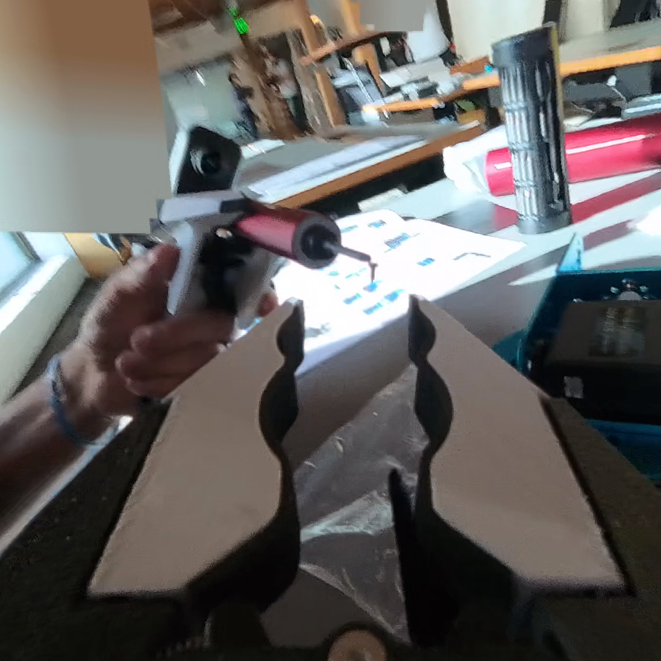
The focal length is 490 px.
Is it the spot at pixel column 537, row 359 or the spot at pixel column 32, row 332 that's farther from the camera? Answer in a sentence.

The spot at pixel column 32, row 332 lies farther out.

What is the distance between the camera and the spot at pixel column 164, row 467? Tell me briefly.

Approximately 8.0 centimeters.

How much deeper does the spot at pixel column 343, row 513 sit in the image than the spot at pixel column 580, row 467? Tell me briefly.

18.3 centimeters.

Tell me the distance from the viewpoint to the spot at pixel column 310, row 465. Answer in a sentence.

The depth is 30.1 centimeters.

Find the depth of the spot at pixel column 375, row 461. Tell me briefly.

28.3 centimeters.

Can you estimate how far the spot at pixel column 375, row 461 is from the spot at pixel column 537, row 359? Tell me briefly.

Best guess: 14.9 centimeters.

